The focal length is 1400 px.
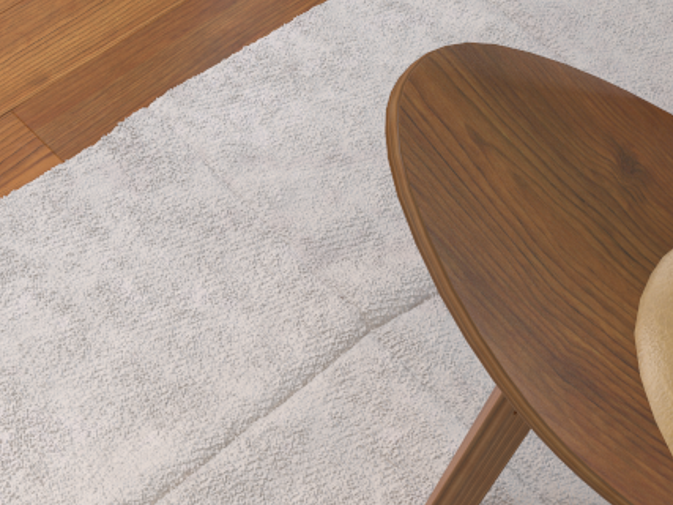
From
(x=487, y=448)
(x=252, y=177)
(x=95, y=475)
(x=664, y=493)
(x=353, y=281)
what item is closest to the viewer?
(x=664, y=493)

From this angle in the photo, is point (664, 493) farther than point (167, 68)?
No

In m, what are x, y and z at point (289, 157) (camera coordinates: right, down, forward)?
(-0.06, -0.11, 1.65)

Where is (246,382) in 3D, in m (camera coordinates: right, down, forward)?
(-0.09, 0.14, 1.47)

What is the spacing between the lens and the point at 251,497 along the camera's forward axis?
1402mm

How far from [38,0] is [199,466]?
0.71 metres

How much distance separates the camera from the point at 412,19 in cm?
177

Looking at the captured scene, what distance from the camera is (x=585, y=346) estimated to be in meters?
1.03

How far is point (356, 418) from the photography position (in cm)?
144

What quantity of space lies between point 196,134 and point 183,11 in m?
0.22

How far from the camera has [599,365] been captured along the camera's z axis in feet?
3.36

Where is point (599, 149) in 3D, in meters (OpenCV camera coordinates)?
(0.22, -0.09, 1.15)

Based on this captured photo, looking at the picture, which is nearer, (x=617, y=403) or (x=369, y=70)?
(x=617, y=403)

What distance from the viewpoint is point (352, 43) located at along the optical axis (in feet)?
5.75

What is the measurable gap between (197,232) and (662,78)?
60 cm

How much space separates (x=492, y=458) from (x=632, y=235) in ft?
0.78

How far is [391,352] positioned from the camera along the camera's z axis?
1.49m

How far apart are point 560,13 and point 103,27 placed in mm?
582

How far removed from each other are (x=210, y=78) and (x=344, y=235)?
11.6 inches

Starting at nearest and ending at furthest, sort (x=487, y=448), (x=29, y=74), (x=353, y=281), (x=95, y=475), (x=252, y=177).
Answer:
(x=487, y=448) → (x=95, y=475) → (x=353, y=281) → (x=252, y=177) → (x=29, y=74)

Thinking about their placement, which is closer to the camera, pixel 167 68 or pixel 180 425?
pixel 180 425

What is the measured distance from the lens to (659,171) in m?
1.19

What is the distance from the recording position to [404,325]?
1.50 meters
